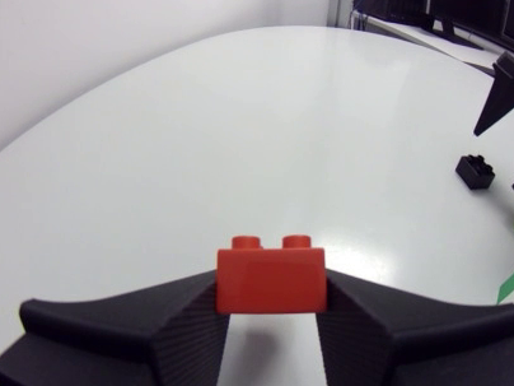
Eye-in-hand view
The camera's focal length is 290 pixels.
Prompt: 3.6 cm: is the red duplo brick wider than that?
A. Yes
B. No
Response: B.

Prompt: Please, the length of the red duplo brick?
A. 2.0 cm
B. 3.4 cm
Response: B.

